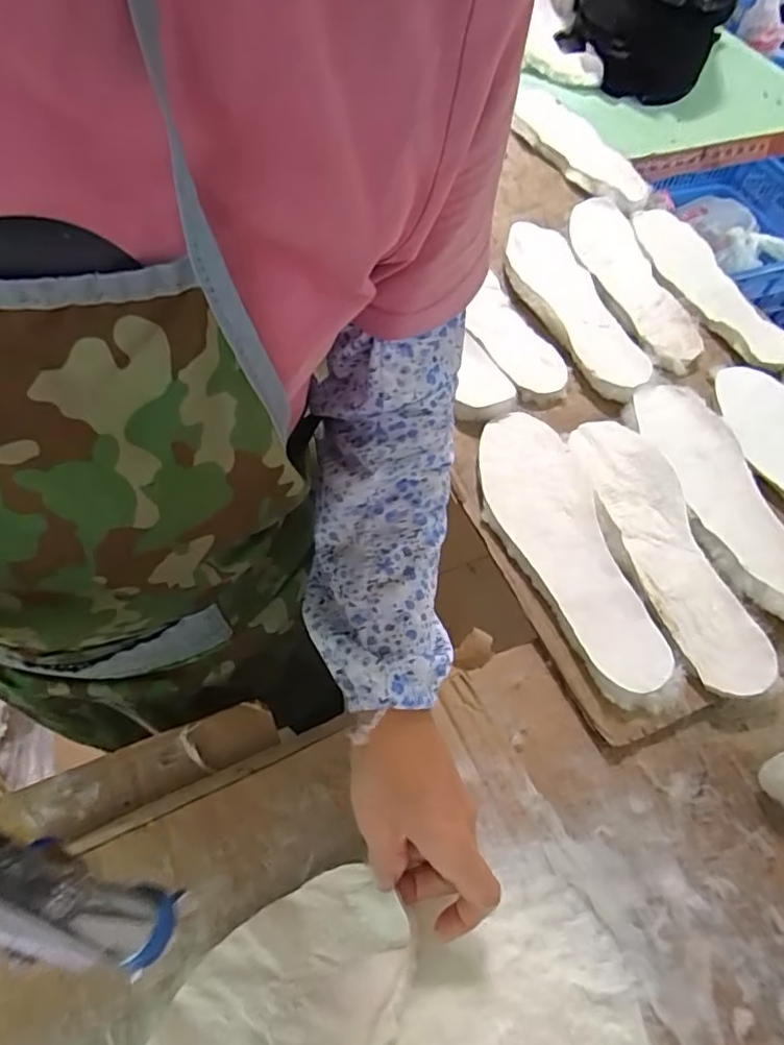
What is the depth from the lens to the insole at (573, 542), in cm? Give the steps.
Edge pixels: (493, 423), (649, 693)
Physical size parallel to the image plane ≈ 26.5 cm
Apparent size = √((649 - 493)² + (693 - 423)²) = 312 px
Focal length ≈ 610 px
Depth = focal length · physical size / apparent size = 610 · 26.5 / 312 = 51.8 cm
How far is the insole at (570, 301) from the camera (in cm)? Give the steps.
Edge pixels: (512, 225), (631, 395)
Physical size parallel to the image plane ≈ 23.5 cm
Apparent size = √((631 - 512)² + (395 - 225)²) = 208 px
Depth = focal length · physical size / apparent size = 610 · 23.5 / 208 = 68.9 cm
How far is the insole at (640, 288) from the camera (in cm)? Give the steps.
Edge pixels: (579, 204), (688, 371)
Physical size parallel to the image plane ≈ 23.6 cm
Apparent size = √((688 - 579)² + (371 - 204)²) = 199 px
Depth = focal length · physical size / apparent size = 610 · 23.6 / 199 = 72.3 cm
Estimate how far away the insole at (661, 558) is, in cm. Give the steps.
Edge pixels: (595, 421), (753, 697)
Physical size parallel to the image plane ≈ 27.5 cm
Apparent size = √((753 - 595)² + (697 - 421)²) = 318 px
Depth = focal length · physical size / apparent size = 610 · 27.5 / 318 = 52.8 cm
